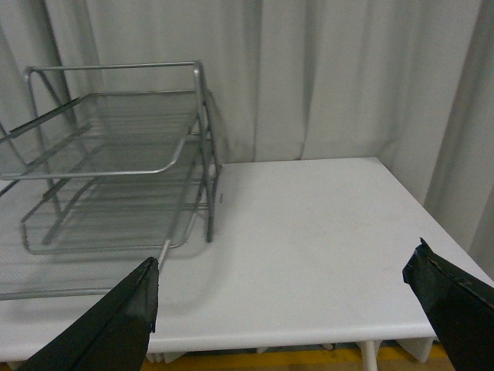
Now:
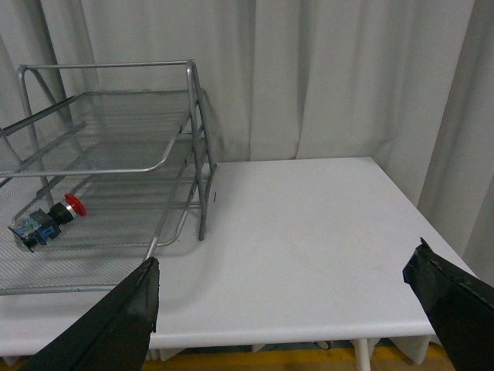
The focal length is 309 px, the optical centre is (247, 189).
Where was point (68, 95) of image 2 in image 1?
[73, 96]
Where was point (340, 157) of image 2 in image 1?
[345, 157]
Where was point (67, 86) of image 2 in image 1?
[72, 87]
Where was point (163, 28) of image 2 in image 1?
[168, 28]
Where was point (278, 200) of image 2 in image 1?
[285, 201]
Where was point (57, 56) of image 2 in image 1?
[62, 57]
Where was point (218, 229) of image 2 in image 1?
[225, 230]
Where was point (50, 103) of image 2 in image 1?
[55, 105]
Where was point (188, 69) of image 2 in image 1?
[196, 70]
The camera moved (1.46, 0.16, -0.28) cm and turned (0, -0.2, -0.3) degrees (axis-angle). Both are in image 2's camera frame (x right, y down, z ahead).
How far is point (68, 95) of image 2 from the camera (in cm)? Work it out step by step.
Same point in image 1: (73, 96)
Lens distortion: small
With the camera's turn undone = (73, 96) rotated by (0, 0.2, 0.3) degrees = (75, 95)
Disparity in x = 75 - 68 = 7 px, too small to triangulate
Estimated depth ≈ 63.7 cm
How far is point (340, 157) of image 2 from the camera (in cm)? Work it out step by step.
Same point in image 1: (345, 157)
Lens distortion: small
With the camera's turn undone = (345, 157) rotated by (0, 0.2, 0.3) degrees = (346, 157)
Disparity in x = 346 - 340 = 6 px, too small to triangulate
Estimated depth ≈ 75.7 cm
